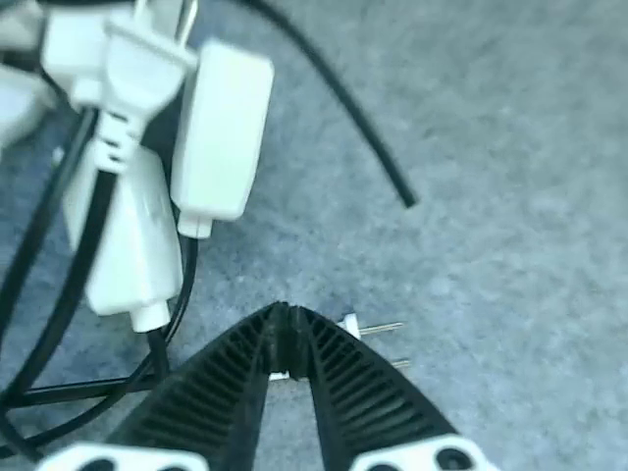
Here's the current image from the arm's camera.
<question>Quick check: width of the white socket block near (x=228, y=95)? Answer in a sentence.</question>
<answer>My estimate is 24mm.</answer>
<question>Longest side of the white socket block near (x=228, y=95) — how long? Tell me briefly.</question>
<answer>Around 54mm long.</answer>
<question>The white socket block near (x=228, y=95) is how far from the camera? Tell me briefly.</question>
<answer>Somewhere near 119mm.</answer>
